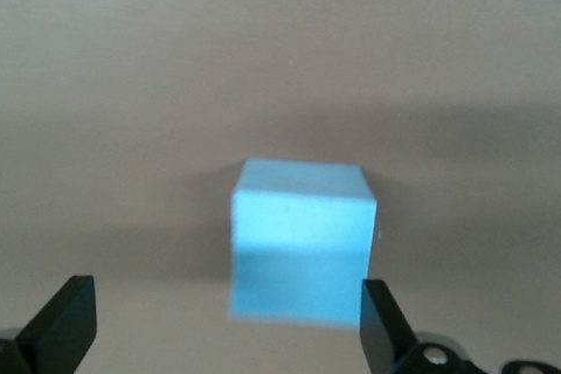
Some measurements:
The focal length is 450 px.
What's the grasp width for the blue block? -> 60mm
